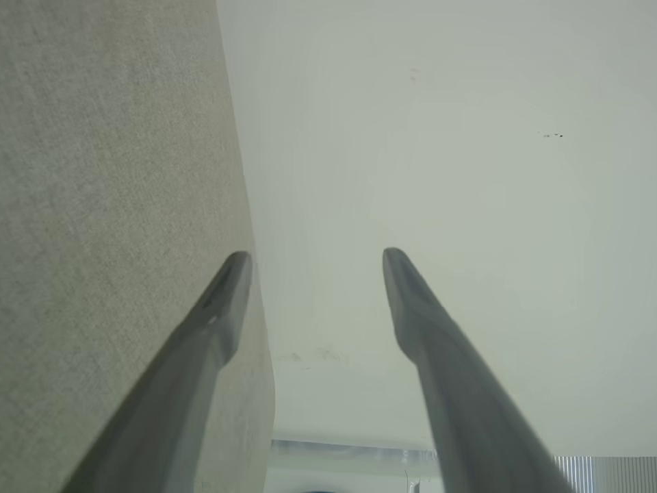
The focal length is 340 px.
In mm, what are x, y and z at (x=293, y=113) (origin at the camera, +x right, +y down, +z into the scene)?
(-61, -233, 576)

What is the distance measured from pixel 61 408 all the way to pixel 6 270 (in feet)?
0.237

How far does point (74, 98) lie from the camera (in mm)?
148

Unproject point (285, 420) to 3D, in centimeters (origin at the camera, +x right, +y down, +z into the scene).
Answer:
(-14.3, 57.1, 110.5)

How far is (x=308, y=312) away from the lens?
842 millimetres

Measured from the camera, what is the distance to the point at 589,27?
484mm

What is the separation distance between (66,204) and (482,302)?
82.9 centimetres

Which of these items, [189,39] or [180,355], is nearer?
[180,355]

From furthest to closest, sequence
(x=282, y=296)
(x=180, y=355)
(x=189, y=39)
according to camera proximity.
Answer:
1. (x=282, y=296)
2. (x=189, y=39)
3. (x=180, y=355)

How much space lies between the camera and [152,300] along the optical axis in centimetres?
21.4

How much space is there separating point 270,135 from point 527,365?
824mm

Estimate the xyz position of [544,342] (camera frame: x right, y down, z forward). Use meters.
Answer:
(0.528, 0.234, 0.807)

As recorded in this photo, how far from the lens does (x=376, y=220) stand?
688 millimetres

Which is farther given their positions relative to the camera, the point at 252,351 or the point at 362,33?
the point at 362,33

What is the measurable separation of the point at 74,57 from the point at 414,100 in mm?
513

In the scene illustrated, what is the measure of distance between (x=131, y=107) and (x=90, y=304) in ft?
0.362

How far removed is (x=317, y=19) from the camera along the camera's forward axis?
19.58 inches

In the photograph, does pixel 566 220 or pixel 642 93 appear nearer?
pixel 642 93

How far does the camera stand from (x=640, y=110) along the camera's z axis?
1.796 ft

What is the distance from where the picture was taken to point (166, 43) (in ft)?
0.715

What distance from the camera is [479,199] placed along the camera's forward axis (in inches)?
25.76

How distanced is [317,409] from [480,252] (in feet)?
2.352

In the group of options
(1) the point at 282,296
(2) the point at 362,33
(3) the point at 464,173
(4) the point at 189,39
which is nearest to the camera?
(4) the point at 189,39
